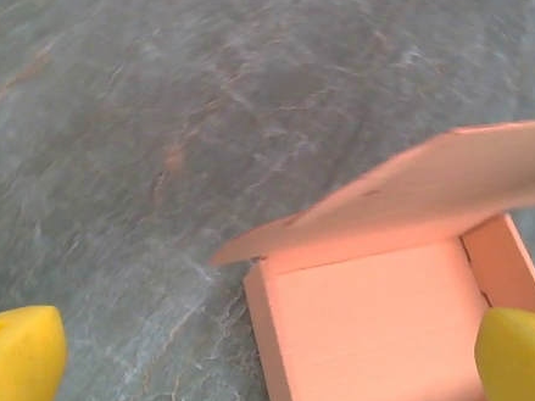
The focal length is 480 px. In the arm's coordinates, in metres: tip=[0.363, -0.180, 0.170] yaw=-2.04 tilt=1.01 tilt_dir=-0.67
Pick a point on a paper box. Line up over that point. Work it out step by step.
Paper box: pixel (371, 285)
Going straight down, the gripper lands at: (175, 387)
Gap right in the picture ~ 0.107 m
Gap up in the picture ~ 0.055 m
Picture right, in the arm's axes = (cos(yaw), sin(yaw)) = (cos(-2.04), sin(-2.04)) = (-0.452, -0.892)
Picture up, in the arm's axes = (-sin(yaw), cos(yaw)) = (0.892, -0.452)
Move = gap right * picture right + gap up * picture up = 0.107 * (-0.452, -0.892) + 0.055 * (0.892, -0.452) = (0.001, -0.120) m
Goal = tip + move = (0.363, -0.180) + (0.001, -0.120) = (0.364, -0.300) m
Distance to move = sqrt(0.001**2 + (-0.120)**2) = 0.120 m
Already lined up (within 0.02 m)? 0.120 >= 0.02, so no
